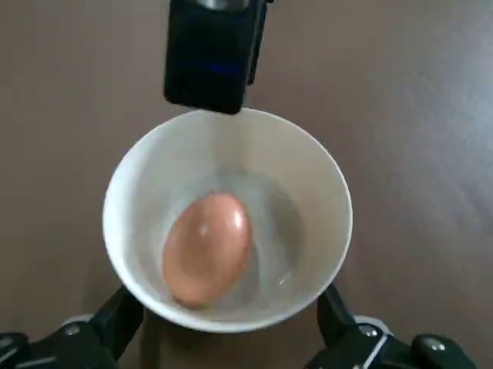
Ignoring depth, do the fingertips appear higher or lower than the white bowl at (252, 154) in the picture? lower
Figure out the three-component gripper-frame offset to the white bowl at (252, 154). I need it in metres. 0.010 to the right, then 0.068 up, then 0.045 forward
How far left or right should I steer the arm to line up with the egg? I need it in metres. 0.011 to the left
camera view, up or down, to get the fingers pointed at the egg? up
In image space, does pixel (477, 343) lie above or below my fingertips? below
